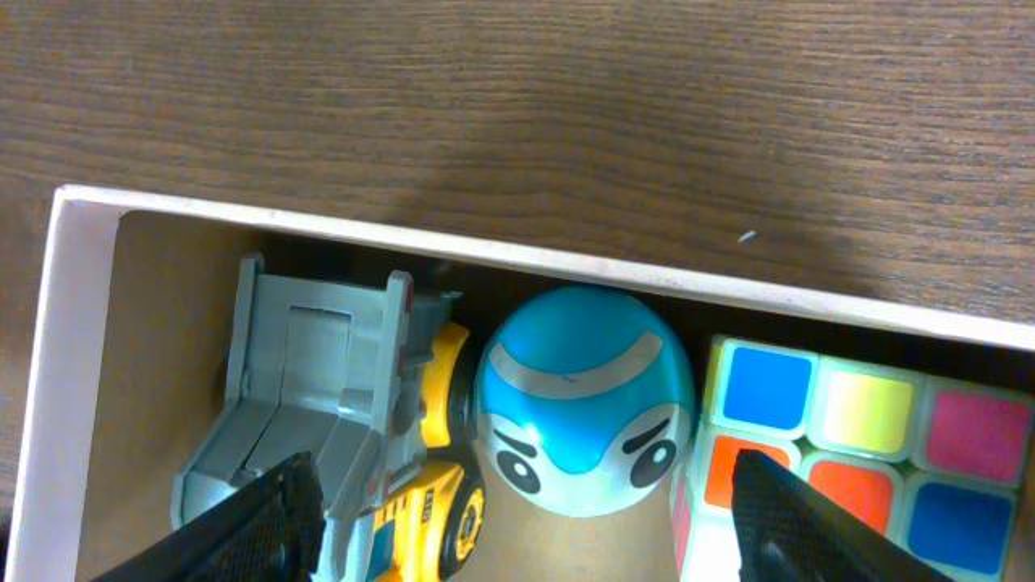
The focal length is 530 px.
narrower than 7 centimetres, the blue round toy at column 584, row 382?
Yes.

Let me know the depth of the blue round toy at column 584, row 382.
120 millimetres.

